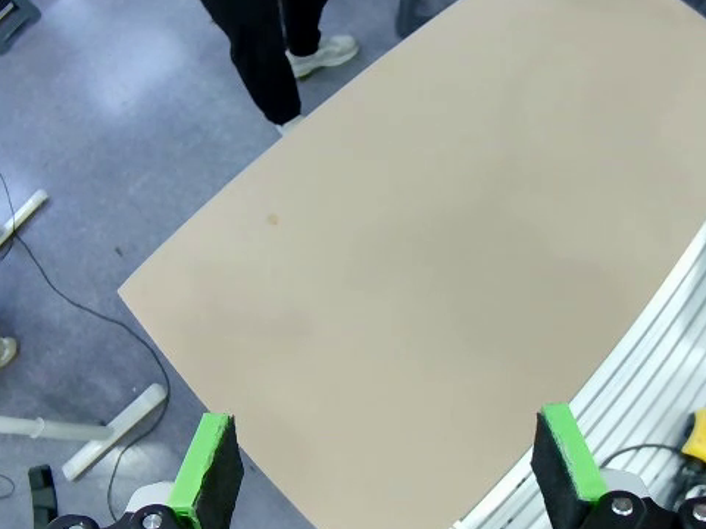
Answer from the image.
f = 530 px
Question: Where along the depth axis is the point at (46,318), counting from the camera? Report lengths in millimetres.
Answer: 1795 millimetres.

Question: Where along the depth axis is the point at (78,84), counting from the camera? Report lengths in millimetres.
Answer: 2144 millimetres.

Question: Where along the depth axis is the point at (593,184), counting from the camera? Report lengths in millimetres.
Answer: 775 millimetres.

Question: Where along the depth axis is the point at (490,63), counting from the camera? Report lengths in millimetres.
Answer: 869 millimetres.

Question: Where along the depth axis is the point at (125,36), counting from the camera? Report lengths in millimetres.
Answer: 2203 millimetres.

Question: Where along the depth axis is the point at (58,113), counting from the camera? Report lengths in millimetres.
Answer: 2104 millimetres.

